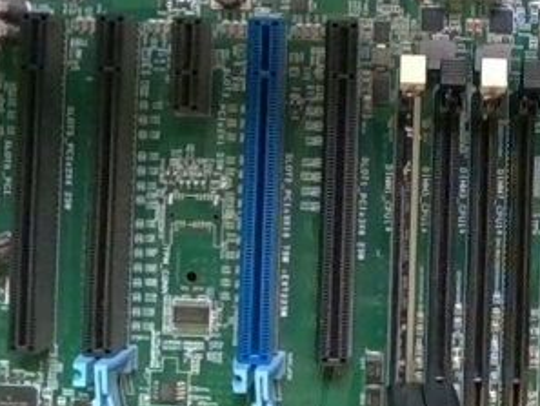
the camera and the spot at (317, 102) less than 350 mm apart?
[a] No
[b] Yes
Answer: [b] Yes
Please give distance of the spot at (242, 161) from the spot at (144, 297).
[a] 27 mm
[b] 46 mm
Answer: [b] 46 mm
The spot at (306, 204) is less than 360 mm from camera, true?
[a] No
[b] Yes
Answer: [b] Yes
The spot at (144, 297) — depth?
[a] 206 mm
[b] 96 mm
Answer: [a] 206 mm
distance camera the spot at (106, 108)
[a] 201 mm
[b] 389 mm
[c] 53 mm
[d] 103 mm
Answer: [a] 201 mm
distance camera the spot at (439, 22)
[a] 81 mm
[b] 124 mm
[c] 189 mm
Answer: [c] 189 mm
What is the distance between the spot at (306, 204) and the spot at (317, 102), measured point to point?
[a] 54 mm
[b] 28 mm
Answer: [b] 28 mm
